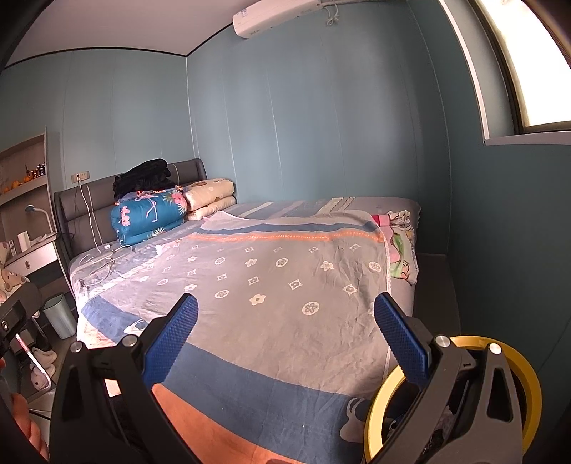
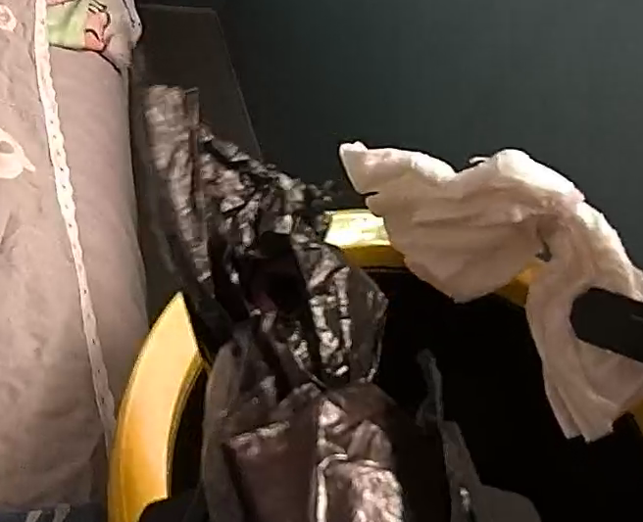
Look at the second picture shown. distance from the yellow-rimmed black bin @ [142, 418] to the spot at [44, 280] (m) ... 0.139
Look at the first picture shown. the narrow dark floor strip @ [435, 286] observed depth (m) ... 1.141
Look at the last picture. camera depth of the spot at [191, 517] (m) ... 0.088
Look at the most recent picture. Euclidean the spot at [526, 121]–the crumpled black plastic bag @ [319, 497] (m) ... 0.506
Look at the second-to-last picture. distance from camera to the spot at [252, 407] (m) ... 0.263
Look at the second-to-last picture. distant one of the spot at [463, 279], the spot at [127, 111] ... spot at [127, 111]
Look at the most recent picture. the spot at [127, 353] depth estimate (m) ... 0.295
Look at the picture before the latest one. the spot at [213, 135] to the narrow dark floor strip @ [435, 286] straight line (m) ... 2.616
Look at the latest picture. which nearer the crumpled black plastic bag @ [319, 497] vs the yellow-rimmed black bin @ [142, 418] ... crumpled black plastic bag
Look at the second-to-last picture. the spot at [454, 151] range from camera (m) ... 1.085
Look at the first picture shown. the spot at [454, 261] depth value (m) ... 1.151
